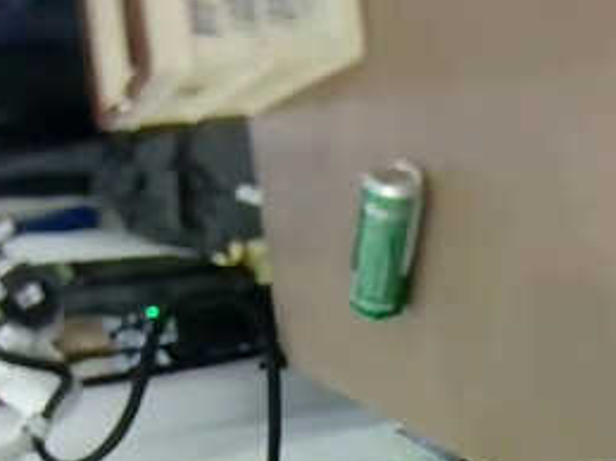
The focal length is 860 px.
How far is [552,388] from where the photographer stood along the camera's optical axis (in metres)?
0.549

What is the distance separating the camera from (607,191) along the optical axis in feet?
1.564

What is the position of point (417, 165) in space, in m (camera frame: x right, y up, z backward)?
(0.090, 0.055, -0.713)

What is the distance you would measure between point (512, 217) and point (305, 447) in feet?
4.125

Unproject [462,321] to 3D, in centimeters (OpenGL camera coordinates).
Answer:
(12.0, -7.0, -66.4)

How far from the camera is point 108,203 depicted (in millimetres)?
1681

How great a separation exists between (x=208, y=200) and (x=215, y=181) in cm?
3.7

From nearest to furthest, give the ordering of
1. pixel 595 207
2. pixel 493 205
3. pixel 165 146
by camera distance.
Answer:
1. pixel 595 207
2. pixel 493 205
3. pixel 165 146

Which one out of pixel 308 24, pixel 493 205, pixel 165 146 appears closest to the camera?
pixel 493 205

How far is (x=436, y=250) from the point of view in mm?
697

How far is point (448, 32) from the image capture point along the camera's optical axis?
635mm

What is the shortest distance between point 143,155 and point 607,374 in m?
1.271

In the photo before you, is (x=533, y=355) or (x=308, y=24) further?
(x=308, y=24)

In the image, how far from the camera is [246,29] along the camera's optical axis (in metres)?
0.717

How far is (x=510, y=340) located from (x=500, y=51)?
20.1 centimetres

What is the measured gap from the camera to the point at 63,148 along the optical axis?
1.706 m

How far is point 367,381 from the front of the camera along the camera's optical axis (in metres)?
0.875

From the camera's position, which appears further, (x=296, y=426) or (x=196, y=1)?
(x=296, y=426)

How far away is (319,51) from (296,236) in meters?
0.329

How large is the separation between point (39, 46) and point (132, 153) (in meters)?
0.277

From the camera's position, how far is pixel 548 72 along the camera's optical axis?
519 millimetres

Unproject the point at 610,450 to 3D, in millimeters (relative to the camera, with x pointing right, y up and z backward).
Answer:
(185, -129, -493)

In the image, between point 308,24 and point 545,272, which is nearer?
point 545,272
